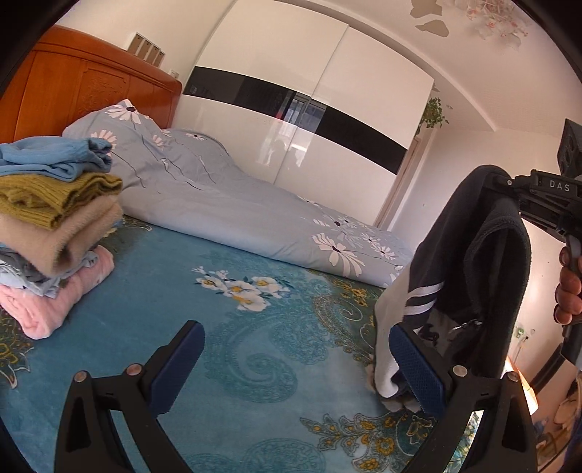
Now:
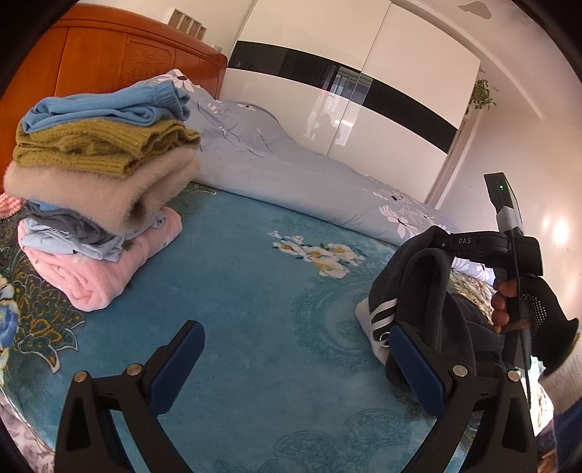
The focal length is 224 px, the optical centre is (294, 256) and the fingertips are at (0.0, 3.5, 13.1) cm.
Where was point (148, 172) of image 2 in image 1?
[70, 224]
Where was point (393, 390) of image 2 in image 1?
[304, 421]
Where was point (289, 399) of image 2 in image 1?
[193, 425]
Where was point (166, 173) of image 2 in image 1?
[86, 223]
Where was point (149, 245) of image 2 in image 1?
[82, 283]
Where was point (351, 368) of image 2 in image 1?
[256, 400]
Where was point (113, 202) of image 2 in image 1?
[45, 251]
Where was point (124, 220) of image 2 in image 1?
[53, 266]
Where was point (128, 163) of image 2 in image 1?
[54, 218]
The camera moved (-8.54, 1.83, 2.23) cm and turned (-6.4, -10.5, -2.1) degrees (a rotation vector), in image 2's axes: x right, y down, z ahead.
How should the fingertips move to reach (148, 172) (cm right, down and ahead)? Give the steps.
Same point in image 1: (70, 224)
Lens distortion: too large to triangulate
Depth ≈ 18.4 cm
Right of the camera ≈ -15.2 cm
Down from the camera ≈ -8.7 cm
From the fingertips = (right, down, depth) − fingertips = (-15.2, -8.7, 18.4) − (0.0, 3.5, 13.1) = (-15.2, -12.2, 5.3) cm
Is that point where the fingertips would close? no
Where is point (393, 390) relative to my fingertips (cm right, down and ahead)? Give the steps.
Same point in image 1: (304, 421)
Lens distortion: too large to triangulate
Depth ≈ 25.3 cm
Right of the camera ≈ 14.0 cm
Down from the camera ≈ 19.1 cm
From the fingertips = (right, down, depth) − fingertips = (14.0, 19.1, 25.3) − (0.0, 3.5, 13.1) = (14.0, 15.6, 12.2) cm
Is that point where the fingertips would close? no
